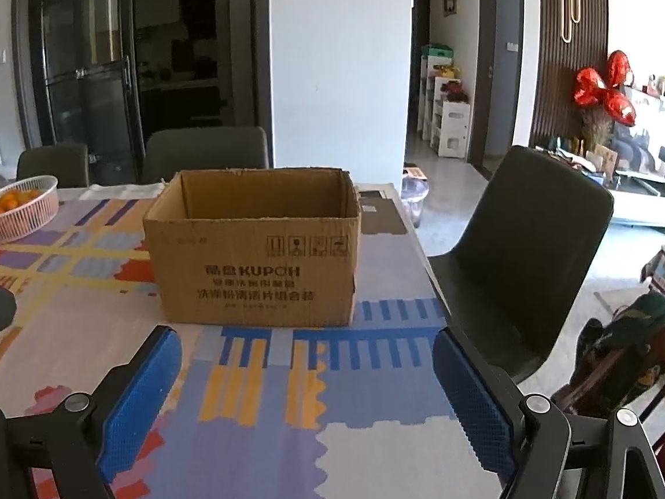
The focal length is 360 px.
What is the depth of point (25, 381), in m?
0.306
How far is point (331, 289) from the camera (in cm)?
39.0
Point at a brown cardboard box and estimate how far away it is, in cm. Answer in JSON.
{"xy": [242, 245], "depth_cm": 36.1}
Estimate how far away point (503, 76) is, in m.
2.895
